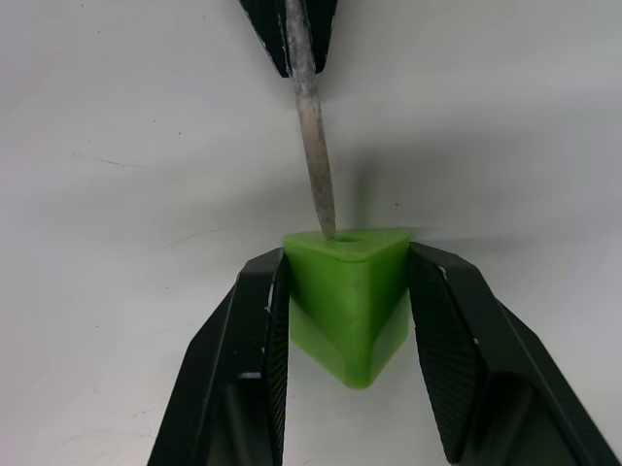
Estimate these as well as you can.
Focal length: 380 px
Q1. Out of the spot at (245, 292) and the spot at (180, 132), which is closer in?
A1. It's the spot at (245, 292).

Q2. Need depth of the spot at (178, 301) from the camera.
A2. Roughly 4.1 inches from the viewpoint.

Q3. Compute the depth of the spot at (367, 49) in camera coordinates.
A3. 3.9 inches or so.

Q4. If I'm looking through this camera, how far away is the spot at (514, 149)?
A4. Roughly 4.0 inches.

Q5. What's the range from the camera to the spot at (494, 149)?
A5. Close to 4.0 inches.

